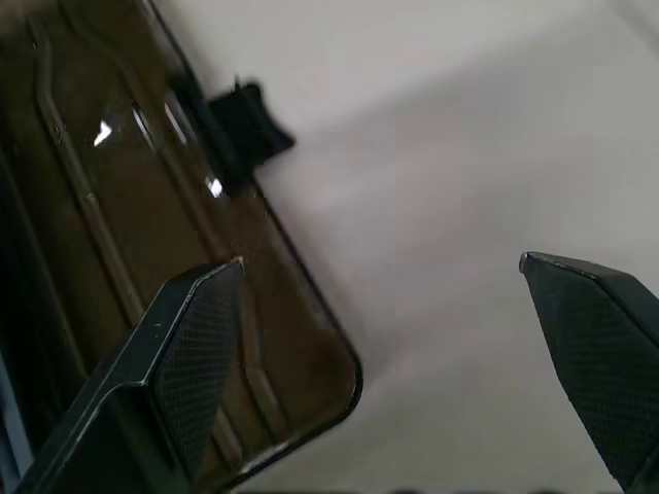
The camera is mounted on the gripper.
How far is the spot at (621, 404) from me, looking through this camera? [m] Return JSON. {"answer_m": 0.067}
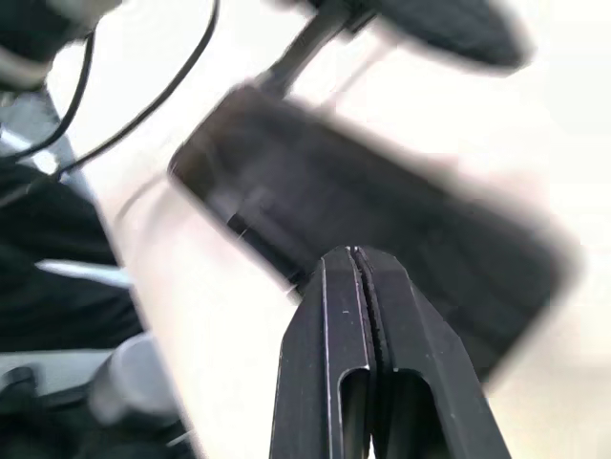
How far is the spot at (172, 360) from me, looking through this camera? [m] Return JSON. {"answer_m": 0.209}
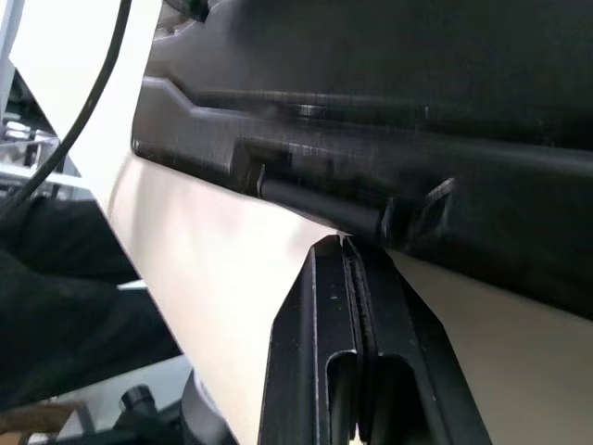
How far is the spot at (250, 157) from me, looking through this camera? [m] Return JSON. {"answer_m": 0.084}
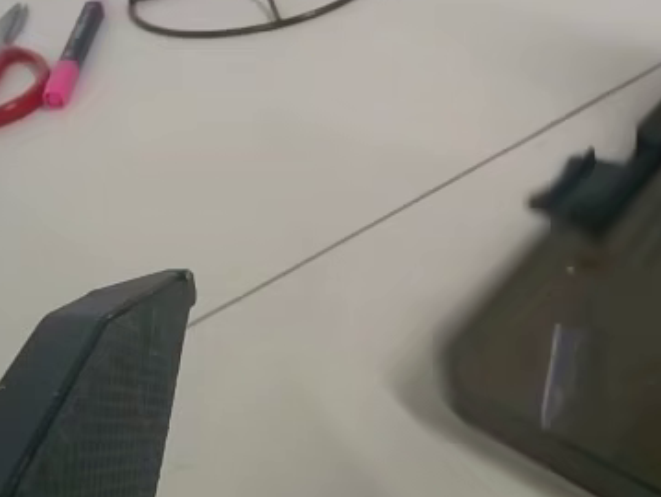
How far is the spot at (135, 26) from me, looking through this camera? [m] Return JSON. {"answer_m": 0.432}
